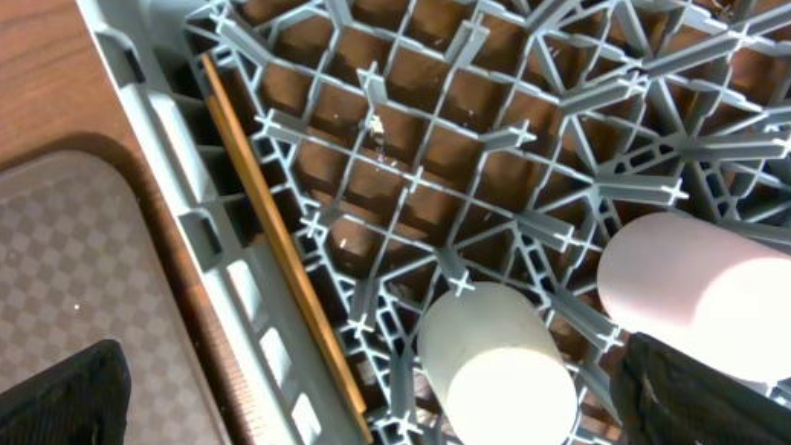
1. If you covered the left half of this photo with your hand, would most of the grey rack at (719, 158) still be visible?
yes
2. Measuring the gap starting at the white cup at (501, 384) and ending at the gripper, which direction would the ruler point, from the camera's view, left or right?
left
